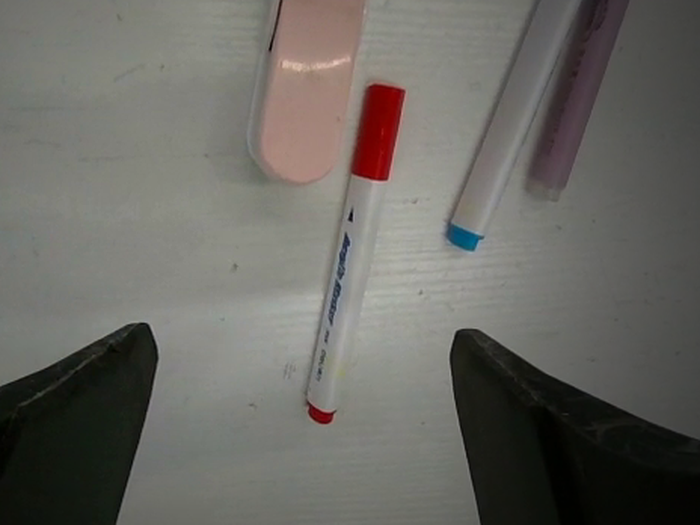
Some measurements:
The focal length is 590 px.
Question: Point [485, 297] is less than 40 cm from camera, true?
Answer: yes

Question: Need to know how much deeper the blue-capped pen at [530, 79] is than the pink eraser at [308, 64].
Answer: approx. 4 cm

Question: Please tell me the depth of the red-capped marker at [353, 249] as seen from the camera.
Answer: approx. 21 cm

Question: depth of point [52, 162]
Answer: approx. 19 cm

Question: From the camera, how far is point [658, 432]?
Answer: approx. 8 cm

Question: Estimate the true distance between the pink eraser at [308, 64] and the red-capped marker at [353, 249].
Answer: approx. 7 cm

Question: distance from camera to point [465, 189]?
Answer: approx. 21 cm

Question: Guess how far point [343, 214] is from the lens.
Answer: approx. 21 cm

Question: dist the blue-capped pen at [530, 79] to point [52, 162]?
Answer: approx. 16 cm

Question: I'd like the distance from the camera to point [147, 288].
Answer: approx. 20 cm

